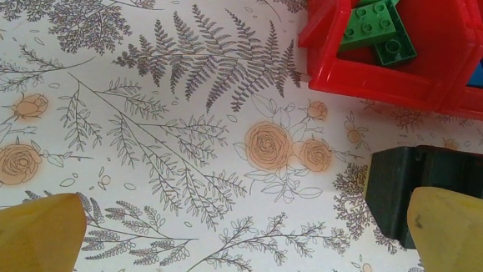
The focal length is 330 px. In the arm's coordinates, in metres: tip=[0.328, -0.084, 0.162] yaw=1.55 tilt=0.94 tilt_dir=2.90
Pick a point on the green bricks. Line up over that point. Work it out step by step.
Green bricks: pixel (379, 25)
Going straight down, the gripper lands at: (184, 231)
Gap right in the picture ~ 0.156 m
Gap up in the picture ~ 0.166 m
Picture right, in the arm's axes = (cos(yaw), sin(yaw)) = (cos(1.55), sin(1.55)) = (0.021, 1.000)
Picture up, in the arm's axes = (-sin(yaw), cos(yaw)) = (-1.000, 0.021)
Move = gap right * picture right + gap up * picture up = 0.156 * (0.021, 1.000) + 0.166 * (-1.000, 0.021) = (-0.163, 0.159) m
Target = tip + move = (0.328, -0.084) + (-0.163, 0.159) = (0.165, 0.075) m
Length of the move = sqrt((-0.163)**2 + 0.159**2) = 0.228 m
Lined up already (within 0.02 m)? 0.228 >= 0.02, so no
